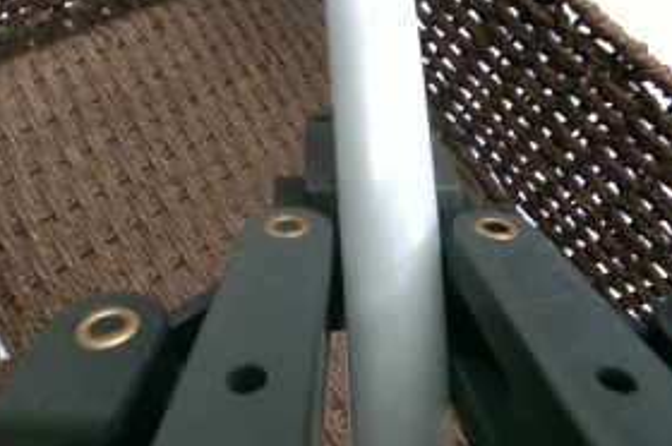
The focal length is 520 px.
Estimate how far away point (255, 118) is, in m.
0.28
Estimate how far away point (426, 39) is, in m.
0.28
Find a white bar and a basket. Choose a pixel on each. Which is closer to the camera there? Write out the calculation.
White bar: at (382, 125), depth ≈ 8.7 cm
Basket: at (75, 61), depth ≈ 27.8 cm
Depths: 8.7 < 27.8
Answer: white bar
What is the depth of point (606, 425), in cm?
4.8
